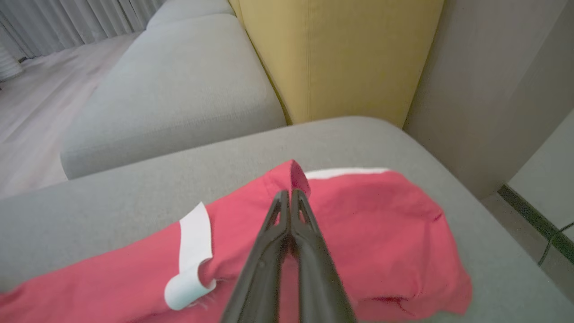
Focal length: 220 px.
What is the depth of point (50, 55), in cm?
251.9
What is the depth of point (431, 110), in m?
0.53
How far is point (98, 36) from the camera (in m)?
2.64
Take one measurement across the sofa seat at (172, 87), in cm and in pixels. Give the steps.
Physical size ≈ 51.2 cm
Opposite edges: (81, 110), (261, 65)
Apparent size = √((261 - 81)² + (110 - 65)²) = 186 px
